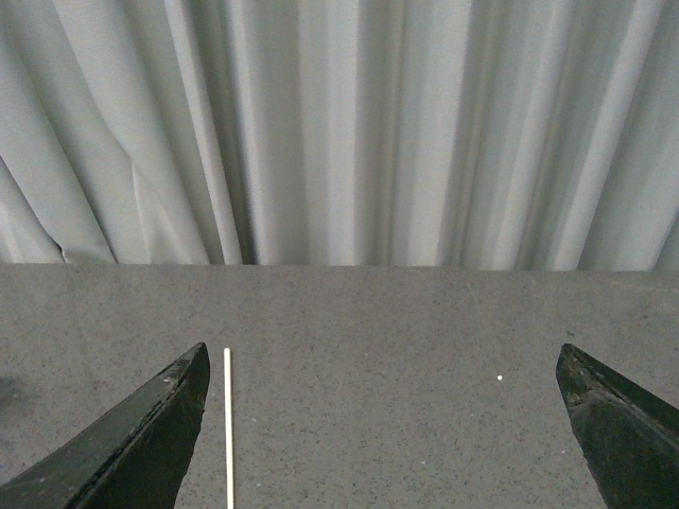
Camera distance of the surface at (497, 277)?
655 millimeters, roughly.
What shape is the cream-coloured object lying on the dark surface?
It is long, thin and straight.
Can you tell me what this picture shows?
A thin pale stick lies on a speckled dark grey surface in front of a light grey curtain, with two black gripper jaws at the sides.
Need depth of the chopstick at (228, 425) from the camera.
About 422 millimeters.
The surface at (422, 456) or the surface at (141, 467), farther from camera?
Probably the surface at (422, 456).
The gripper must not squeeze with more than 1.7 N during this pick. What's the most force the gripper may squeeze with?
It may squeeze with at most 1.7 N.
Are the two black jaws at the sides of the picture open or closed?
Open
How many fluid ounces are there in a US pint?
16 US fluid ounces
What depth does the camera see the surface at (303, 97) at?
The camera is 599 millimeters from the surface at (303, 97).
